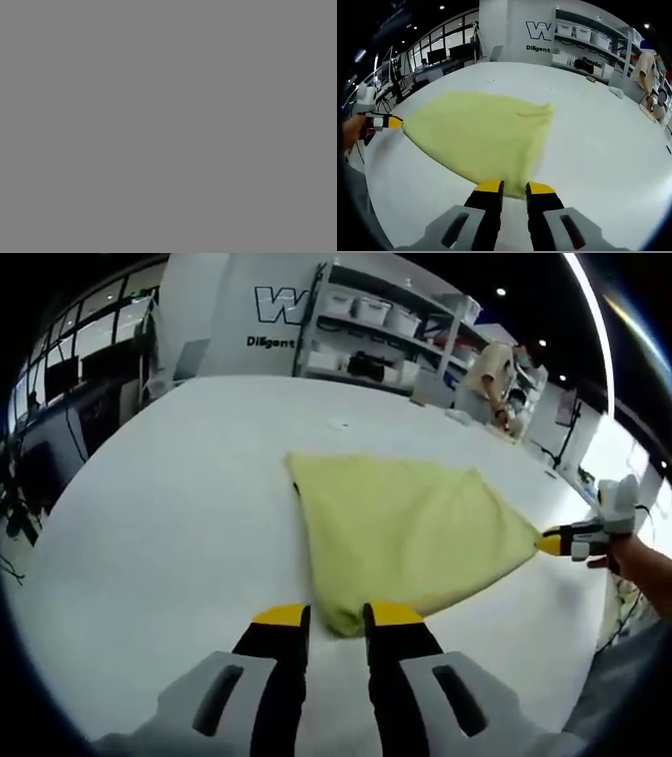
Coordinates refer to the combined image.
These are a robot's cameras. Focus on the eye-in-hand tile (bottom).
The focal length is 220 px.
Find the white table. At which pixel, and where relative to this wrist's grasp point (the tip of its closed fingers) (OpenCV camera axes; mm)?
(158, 494), offset (-189, -60, 51)

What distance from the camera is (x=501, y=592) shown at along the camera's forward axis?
6.73 inches

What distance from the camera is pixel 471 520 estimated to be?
25.2 cm

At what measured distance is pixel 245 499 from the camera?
20.1 centimetres

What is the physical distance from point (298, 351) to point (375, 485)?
247.4 cm

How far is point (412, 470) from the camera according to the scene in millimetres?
320

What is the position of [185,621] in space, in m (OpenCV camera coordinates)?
(-0.099, 0.074, 0.102)

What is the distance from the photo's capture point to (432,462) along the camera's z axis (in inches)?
14.59

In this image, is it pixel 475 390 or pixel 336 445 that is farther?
pixel 475 390

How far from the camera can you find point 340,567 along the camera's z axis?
155 millimetres

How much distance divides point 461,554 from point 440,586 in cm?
5.5

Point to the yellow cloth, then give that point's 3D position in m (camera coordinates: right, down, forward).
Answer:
(409,531), at (0.067, 0.026, 0.207)

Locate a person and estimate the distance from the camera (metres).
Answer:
(494, 374), 1.002 metres

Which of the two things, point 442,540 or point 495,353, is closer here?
point 442,540

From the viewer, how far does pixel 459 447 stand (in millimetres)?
524

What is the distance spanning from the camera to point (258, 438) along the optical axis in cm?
30.8

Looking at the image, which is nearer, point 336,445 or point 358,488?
point 358,488

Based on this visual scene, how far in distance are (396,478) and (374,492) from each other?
59mm

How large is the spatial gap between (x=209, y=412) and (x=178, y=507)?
11.82 inches

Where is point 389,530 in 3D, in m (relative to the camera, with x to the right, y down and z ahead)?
(0.044, 0.024, 0.201)
